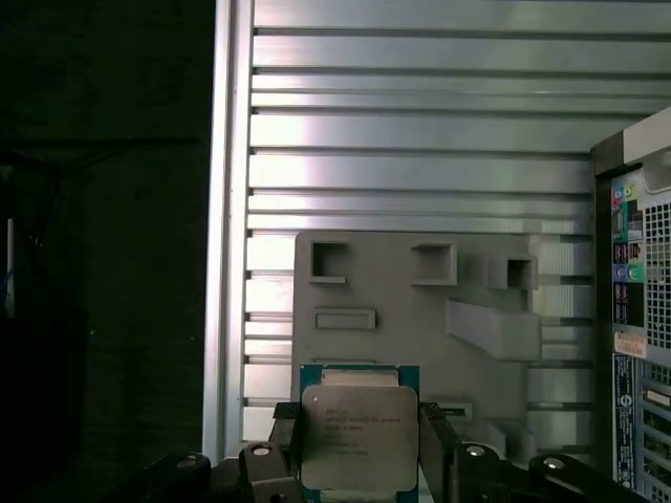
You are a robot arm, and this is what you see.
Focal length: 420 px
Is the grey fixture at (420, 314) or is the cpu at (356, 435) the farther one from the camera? the grey fixture
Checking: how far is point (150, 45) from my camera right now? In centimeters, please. approximately 124.9 cm
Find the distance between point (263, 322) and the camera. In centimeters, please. approximately 39.4 cm
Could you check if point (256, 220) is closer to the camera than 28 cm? no
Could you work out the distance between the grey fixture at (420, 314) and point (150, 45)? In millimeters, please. approximately 1277 mm
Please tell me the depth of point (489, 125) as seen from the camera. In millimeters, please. approximately 400 mm
